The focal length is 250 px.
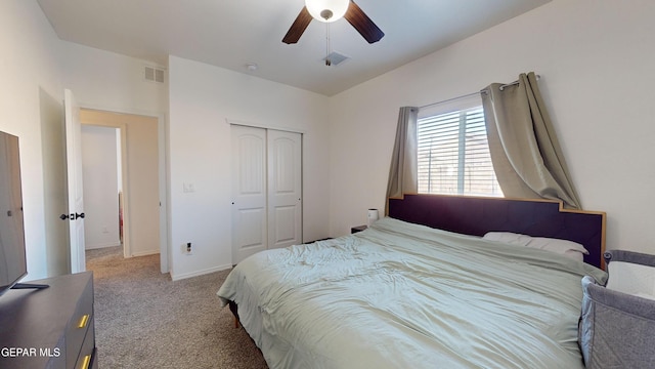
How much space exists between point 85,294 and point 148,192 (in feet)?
10.7

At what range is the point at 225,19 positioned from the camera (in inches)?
89.5

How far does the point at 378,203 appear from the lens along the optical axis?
11.7ft

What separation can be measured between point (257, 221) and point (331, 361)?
9.91 feet

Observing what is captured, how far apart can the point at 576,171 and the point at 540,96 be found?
66cm

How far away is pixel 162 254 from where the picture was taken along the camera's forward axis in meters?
3.21

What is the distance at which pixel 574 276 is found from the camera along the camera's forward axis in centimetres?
156

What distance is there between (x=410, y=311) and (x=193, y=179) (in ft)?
9.53

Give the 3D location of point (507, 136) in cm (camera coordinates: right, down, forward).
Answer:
(160, -42, 221)

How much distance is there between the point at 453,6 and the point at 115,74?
3.63 meters

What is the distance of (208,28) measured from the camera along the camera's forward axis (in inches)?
94.7

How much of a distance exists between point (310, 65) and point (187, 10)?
143 centimetres

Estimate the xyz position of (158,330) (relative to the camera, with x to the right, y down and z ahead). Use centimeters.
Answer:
(-138, 119, 203)

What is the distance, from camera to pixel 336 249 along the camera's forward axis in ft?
7.43

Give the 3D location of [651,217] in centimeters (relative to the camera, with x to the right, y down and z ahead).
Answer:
(215, 22, 166)

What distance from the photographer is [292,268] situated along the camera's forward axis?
1769 mm

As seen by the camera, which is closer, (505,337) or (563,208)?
(505,337)

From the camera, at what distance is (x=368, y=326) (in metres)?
1.07

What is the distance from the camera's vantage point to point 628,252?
58.8 inches

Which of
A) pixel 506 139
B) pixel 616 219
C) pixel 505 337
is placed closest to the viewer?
pixel 505 337

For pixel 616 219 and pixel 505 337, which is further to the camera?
pixel 616 219

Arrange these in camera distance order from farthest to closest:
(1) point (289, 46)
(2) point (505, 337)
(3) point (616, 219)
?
(1) point (289, 46) > (3) point (616, 219) > (2) point (505, 337)

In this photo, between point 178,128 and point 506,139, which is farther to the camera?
point 178,128
